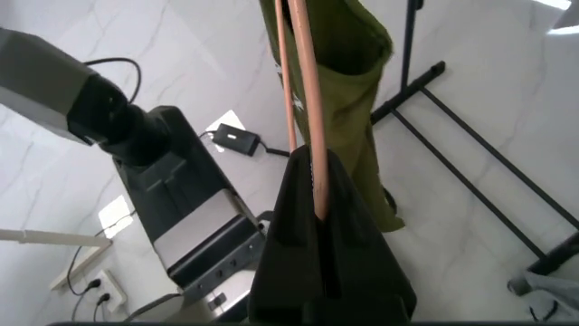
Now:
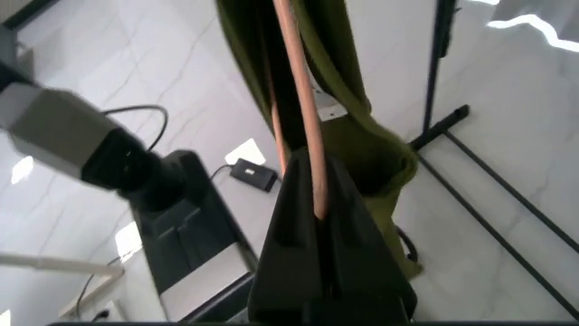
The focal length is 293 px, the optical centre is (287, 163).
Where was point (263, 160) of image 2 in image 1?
[245, 125]
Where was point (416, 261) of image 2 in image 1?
[397, 214]
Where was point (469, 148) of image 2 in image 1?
[445, 103]
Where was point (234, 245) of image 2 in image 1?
[223, 191]
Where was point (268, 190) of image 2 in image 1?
[251, 154]
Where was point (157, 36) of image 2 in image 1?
out of view
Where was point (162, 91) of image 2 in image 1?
[134, 58]
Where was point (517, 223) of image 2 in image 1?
[487, 172]
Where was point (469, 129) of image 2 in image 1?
[445, 86]
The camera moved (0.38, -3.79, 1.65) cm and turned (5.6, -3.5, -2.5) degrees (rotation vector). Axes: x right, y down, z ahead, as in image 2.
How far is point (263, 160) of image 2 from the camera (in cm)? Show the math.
In image 1: (245, 125)
Lens distortion: small
Without the rotation = (245, 125) rotated by (-5.6, 3.5, 2.5) degrees = (264, 153)
Disparity in y = 153 − 160 = -7 px, too small to triangulate
Depth by eye ≈ 135.6 cm
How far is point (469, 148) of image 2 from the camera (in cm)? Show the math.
In image 1: (445, 103)
Lens distortion: small
Without the rotation = (445, 103) rotated by (-5.6, 3.5, 2.5) degrees = (468, 138)
Disparity in y = 138 − 148 = -10 px
Pixels from centre = 138 − 163 = -25 px
Depth = (focal length × move down − pixels from centre × move ahead) / disparity = (293 × (-3.79) − (-25) × 1.65) / (-10) = (-1110.47 − (-41.25)) / (-10) = -1069.22 / (-10) = 106.9 cm
